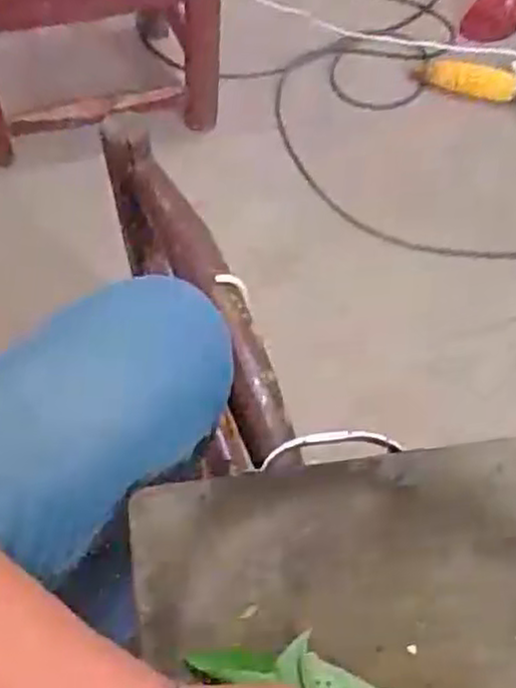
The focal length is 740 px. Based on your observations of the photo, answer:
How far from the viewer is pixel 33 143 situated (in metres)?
1.19

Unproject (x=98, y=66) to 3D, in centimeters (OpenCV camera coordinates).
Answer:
(-27.2, -47.4, 129.9)

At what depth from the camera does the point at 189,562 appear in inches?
17.67

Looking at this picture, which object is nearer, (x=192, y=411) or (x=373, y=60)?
(x=192, y=411)

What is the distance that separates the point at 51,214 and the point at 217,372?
827mm

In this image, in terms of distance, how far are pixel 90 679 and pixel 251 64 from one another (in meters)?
1.13

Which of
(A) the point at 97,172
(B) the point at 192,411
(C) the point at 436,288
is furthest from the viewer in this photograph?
(A) the point at 97,172

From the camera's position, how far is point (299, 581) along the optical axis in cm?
44.4

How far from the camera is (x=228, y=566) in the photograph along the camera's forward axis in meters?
0.45

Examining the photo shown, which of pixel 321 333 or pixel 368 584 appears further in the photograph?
pixel 321 333

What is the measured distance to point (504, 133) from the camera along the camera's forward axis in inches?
49.65

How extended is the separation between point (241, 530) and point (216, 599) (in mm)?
44

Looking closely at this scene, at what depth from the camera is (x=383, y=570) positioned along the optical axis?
447mm

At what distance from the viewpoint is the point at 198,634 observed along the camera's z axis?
1.415 feet

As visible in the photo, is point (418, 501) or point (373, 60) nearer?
point (418, 501)

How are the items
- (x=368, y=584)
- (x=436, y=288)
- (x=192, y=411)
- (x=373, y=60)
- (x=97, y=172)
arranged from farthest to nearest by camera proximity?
1. (x=373, y=60)
2. (x=97, y=172)
3. (x=436, y=288)
4. (x=192, y=411)
5. (x=368, y=584)

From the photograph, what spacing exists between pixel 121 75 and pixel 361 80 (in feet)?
1.35

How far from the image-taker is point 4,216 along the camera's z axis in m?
1.24

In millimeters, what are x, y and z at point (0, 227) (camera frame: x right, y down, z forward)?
(-428, -193, 1253)

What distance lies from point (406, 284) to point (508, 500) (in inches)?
24.70

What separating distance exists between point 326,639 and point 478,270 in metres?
0.77

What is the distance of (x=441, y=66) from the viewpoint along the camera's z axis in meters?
1.29

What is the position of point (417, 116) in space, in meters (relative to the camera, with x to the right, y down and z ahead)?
(0.272, -0.387, 1.282)
